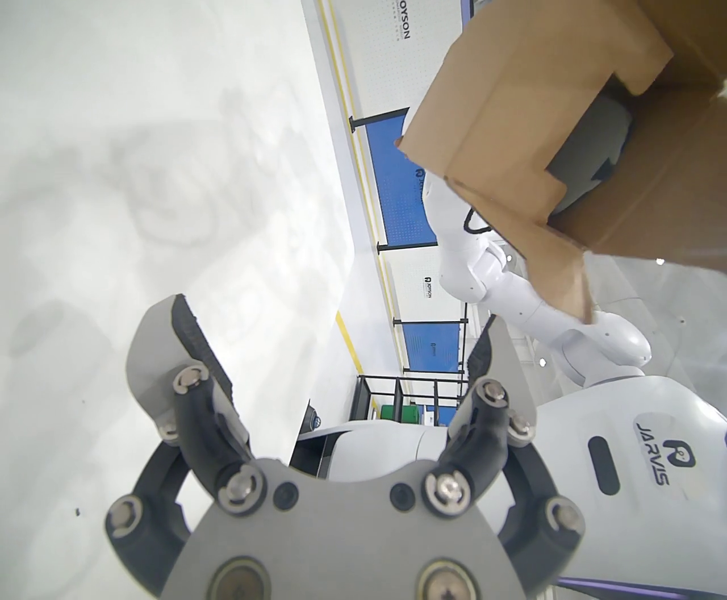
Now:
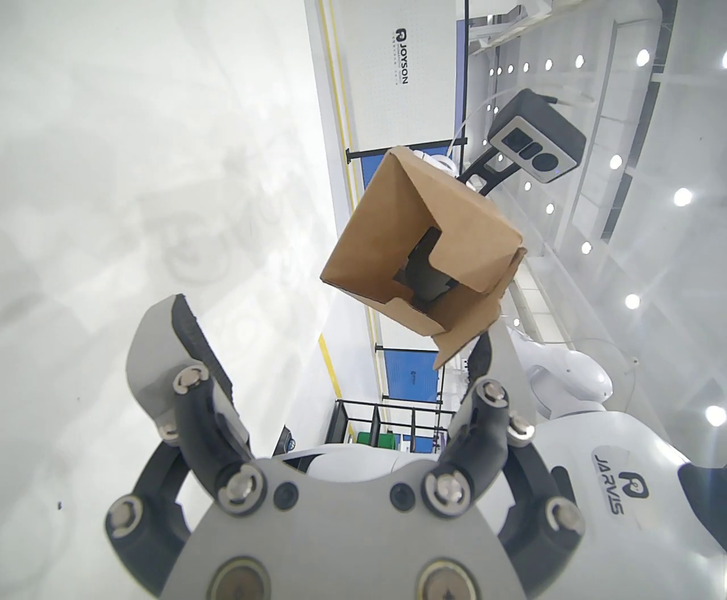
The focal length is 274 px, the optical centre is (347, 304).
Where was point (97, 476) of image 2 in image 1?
[114, 478]
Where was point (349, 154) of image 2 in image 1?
[352, 122]
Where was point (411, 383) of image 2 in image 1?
[432, 355]
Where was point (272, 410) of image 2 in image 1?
[293, 391]
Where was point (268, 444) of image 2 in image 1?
[293, 424]
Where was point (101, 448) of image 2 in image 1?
[115, 450]
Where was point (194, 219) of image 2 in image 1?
[188, 199]
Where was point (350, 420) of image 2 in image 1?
[373, 394]
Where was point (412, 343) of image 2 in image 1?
[430, 315]
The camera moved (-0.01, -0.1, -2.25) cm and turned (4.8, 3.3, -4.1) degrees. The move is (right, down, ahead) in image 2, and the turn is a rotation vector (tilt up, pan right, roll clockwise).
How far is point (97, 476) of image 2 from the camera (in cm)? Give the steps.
Same point in image 1: (114, 478)
Lens distortion: too large to triangulate
Depth: about 16.3 cm
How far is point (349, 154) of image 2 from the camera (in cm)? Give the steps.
Same point in image 1: (352, 122)
Lens distortion: small
Corrected for the turn = (352, 122) rotated by (-4.8, -3.3, 4.1) degrees = (348, 154)
Disparity in x = 348 - 349 = -1 px, too small to triangulate
Depth: about 277.6 cm
